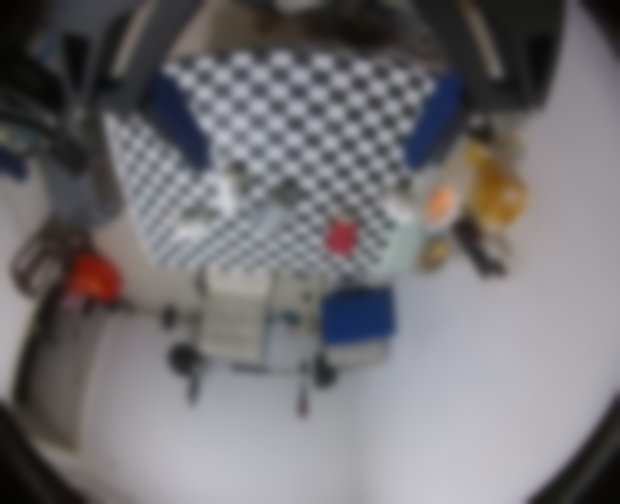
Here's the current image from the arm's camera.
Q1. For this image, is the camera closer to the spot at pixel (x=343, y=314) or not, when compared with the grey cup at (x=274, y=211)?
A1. No.

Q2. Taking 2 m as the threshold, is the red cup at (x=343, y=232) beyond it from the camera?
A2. No.

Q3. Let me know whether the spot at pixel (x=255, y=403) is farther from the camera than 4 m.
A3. No.

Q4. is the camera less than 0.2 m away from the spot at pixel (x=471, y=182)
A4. No.

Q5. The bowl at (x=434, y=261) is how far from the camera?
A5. 0.81 m.

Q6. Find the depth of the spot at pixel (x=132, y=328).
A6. 2.22 m.

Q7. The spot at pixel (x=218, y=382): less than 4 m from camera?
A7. Yes.

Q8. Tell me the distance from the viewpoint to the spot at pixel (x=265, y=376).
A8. 2.05 m.

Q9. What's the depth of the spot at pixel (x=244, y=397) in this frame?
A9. 1.87 m.

